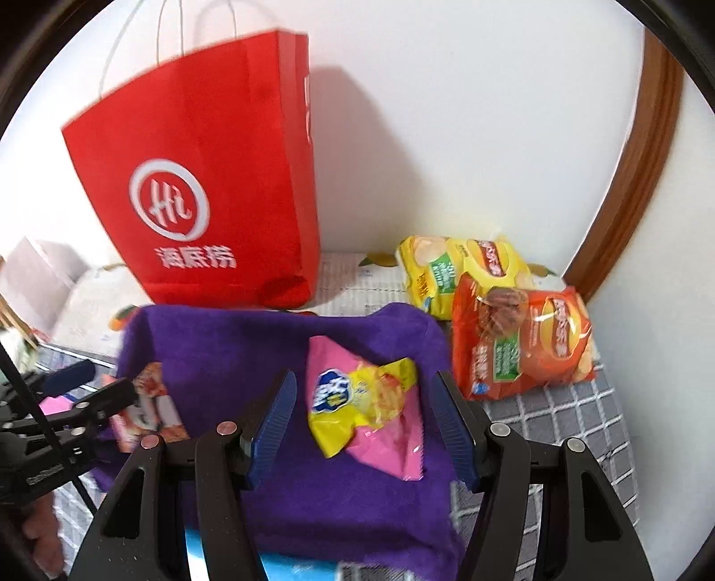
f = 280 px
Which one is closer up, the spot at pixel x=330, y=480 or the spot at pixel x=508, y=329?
Looks like the spot at pixel x=330, y=480.

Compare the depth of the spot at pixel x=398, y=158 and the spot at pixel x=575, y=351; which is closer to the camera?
Looks like the spot at pixel x=575, y=351.

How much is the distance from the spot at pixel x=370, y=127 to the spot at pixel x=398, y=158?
Estimated: 5.0 cm.

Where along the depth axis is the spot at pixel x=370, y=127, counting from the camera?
Looks like 25.4 cm.

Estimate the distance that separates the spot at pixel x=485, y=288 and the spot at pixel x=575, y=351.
I get 12.5 cm.

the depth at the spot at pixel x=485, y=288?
It's 25.0 cm away.

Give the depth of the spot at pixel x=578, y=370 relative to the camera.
Estimated at 22.8 cm.

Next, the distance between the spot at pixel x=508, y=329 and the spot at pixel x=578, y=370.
Around 11.7 cm.

